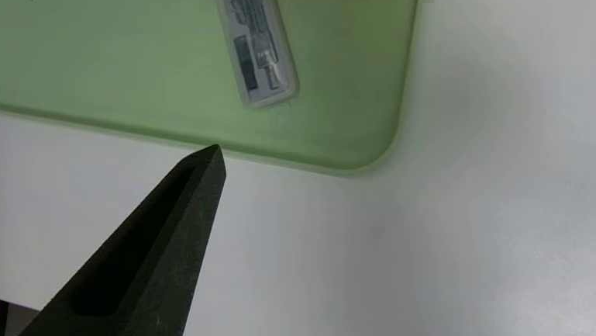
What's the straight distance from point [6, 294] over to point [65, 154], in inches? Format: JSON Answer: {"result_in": 4.8}
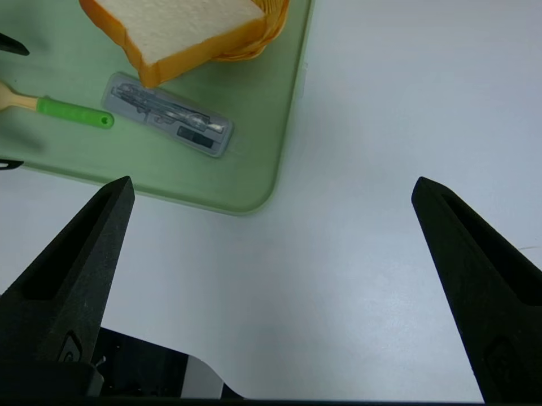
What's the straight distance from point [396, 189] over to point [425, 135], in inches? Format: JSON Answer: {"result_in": 1.9}
